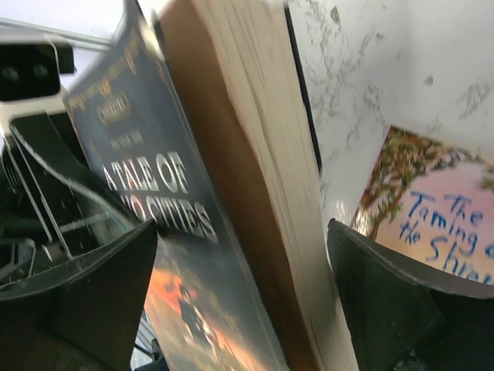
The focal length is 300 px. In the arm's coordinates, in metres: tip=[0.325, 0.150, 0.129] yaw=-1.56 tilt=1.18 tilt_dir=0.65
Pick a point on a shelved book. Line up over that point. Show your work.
Shelved book: at (220, 168)
Where the gripper would land: (241, 228)
Gap right in the picture ~ 0.040 m (measured parallel to the ground, though from here the point appears left of the landing spot)
Gap up in the picture ~ 0.028 m
Picture right, in the arm's axes = (cos(yaw), sin(yaw)) = (cos(-1.56), sin(-1.56)) = (0.011, -1.000)
Picture up, in the arm's axes = (-sin(yaw), cos(yaw)) = (1.000, 0.011)
Move = gap right * picture right + gap up * picture up = 0.040 * (0.011, -1.000) + 0.028 * (1.000, 0.011) = (0.028, -0.040) m
Target = tip + move = (0.325, 0.150) + (0.028, -0.040) = (0.353, 0.110) m
Distance to move = sqrt(0.028**2 + (-0.040)**2) = 0.049 m
Lined up before the move (within 0.02 m)? 0.049 >= 0.02, so no
